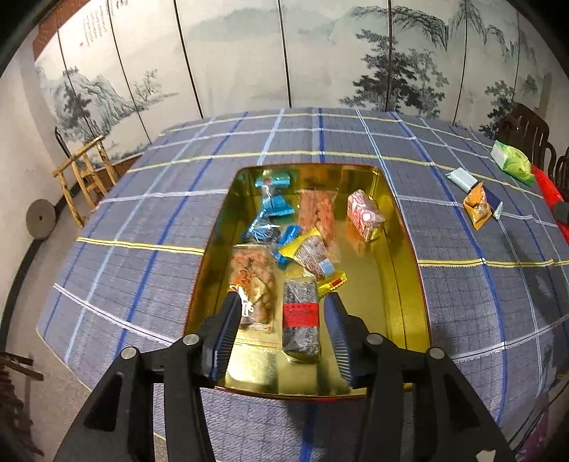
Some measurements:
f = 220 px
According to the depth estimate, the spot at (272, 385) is 15cm from the camera.
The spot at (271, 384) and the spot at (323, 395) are 4cm apart.
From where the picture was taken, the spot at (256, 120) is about 49cm away.
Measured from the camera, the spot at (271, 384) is 15cm away.
